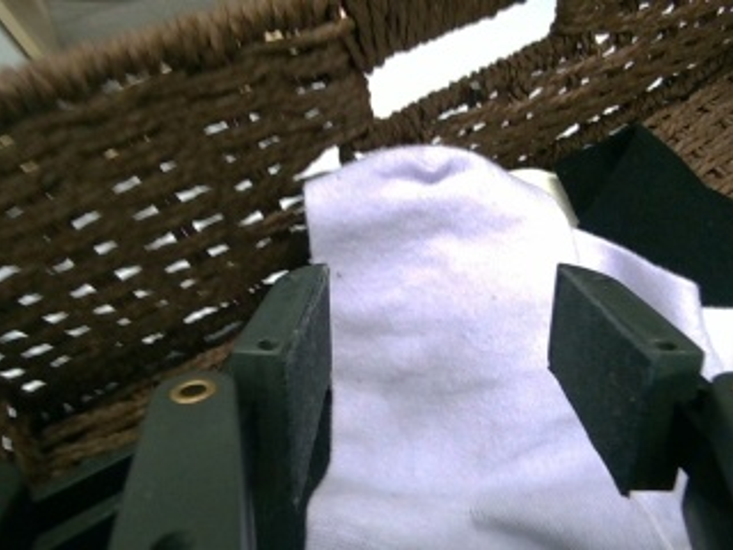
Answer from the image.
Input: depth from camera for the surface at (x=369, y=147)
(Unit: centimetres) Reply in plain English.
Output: The distance from the camera to the surface at (x=369, y=147) is 16.4cm.
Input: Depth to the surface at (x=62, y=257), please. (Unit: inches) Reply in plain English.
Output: Measured from the camera, the surface at (x=62, y=257) is 5.6in away.
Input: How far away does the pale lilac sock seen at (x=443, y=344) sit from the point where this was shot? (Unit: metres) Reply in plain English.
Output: The distance between the lens and the pale lilac sock seen at (x=443, y=344) is 0.150m.
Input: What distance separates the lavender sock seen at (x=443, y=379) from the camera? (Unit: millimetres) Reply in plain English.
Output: Seen from the camera, the lavender sock seen at (x=443, y=379) lies at a depth of 150mm.
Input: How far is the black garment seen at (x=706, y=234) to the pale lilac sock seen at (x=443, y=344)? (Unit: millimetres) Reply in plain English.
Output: Measured point to point, the black garment seen at (x=706, y=234) and the pale lilac sock seen at (x=443, y=344) are 92mm apart.
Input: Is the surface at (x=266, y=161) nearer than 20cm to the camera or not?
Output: Yep
